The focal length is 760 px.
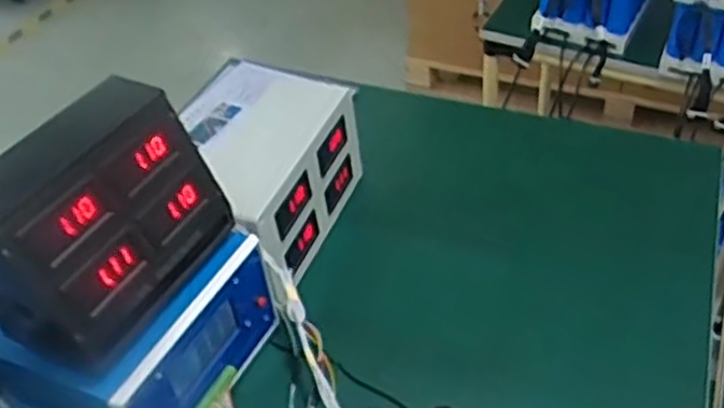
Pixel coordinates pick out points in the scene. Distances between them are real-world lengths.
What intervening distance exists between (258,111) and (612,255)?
0.55 m

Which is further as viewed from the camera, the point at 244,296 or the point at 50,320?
the point at 244,296

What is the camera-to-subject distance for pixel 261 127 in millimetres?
1137

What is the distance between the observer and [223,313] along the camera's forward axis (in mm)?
787

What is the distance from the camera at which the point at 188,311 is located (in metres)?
0.74

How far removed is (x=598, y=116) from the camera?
2.08 meters

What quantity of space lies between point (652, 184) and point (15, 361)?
2.456ft

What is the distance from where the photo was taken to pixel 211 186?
0.75 meters

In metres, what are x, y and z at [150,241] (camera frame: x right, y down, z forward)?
(-0.178, 0.031, 0.694)

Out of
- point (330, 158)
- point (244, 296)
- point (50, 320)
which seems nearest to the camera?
point (50, 320)

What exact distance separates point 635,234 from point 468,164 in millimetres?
249

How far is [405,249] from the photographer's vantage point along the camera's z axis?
95.1cm

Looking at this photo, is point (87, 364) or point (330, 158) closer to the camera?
point (87, 364)

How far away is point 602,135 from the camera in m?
1.02

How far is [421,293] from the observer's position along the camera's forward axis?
3.123 ft

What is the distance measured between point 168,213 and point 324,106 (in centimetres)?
46.8

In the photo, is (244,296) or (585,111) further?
(585,111)

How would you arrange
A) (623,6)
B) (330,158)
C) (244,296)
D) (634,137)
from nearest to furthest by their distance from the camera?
(244,296) → (330,158) → (634,137) → (623,6)

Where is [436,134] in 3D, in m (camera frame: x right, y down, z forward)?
(0.107, -0.100, 1.077)

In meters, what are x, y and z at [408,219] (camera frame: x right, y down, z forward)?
(0.061, 0.019, 0.977)

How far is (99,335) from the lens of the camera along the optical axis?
651mm

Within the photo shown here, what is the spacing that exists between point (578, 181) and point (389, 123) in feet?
0.93

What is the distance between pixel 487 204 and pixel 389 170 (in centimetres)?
14.1
